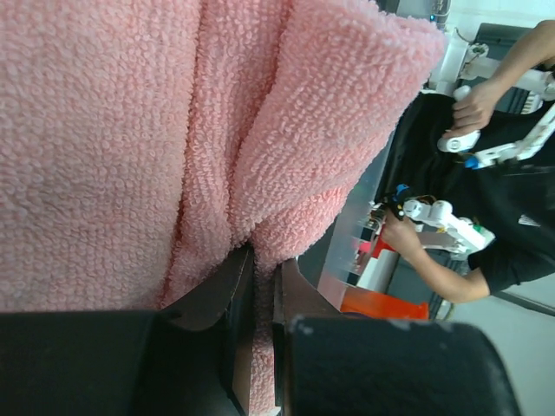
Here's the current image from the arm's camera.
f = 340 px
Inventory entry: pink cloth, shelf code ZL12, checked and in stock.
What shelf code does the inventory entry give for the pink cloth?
Shelf code ZL12

From the camera, how far is the pink towel at pixel (105, 130) in cm?
It's roughly 8.4 centimeters from the lens.

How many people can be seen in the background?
There is one person in the background.

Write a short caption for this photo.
Gripper pinching a pink towel

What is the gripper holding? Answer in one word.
Towel

